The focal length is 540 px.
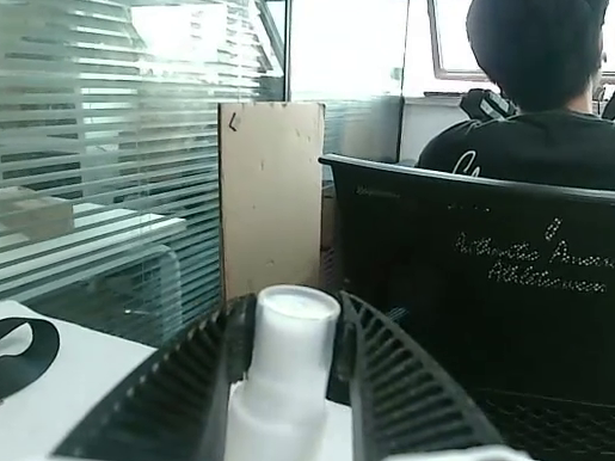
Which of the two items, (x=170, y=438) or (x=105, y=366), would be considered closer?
(x=170, y=438)

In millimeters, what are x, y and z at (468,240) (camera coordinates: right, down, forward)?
(191, 12, 631)

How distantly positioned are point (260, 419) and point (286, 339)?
2.2 cm

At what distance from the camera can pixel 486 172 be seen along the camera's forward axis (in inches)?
30.39

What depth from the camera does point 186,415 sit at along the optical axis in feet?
0.307

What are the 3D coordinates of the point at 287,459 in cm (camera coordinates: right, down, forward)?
(-0.5, 5.7, 13.5)

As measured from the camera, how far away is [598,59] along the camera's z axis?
0.766m

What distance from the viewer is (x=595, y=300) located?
598mm

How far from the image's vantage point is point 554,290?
2.008 feet

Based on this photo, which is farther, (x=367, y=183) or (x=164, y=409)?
(x=367, y=183)

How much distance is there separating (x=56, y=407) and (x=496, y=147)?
2.098 feet

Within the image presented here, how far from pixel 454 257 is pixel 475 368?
0.163m

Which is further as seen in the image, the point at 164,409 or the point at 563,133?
the point at 563,133

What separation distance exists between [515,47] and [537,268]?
0.350 meters

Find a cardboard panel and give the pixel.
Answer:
[270,195]

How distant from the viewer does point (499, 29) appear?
778mm

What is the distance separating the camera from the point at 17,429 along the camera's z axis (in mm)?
484

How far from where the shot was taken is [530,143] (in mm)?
752
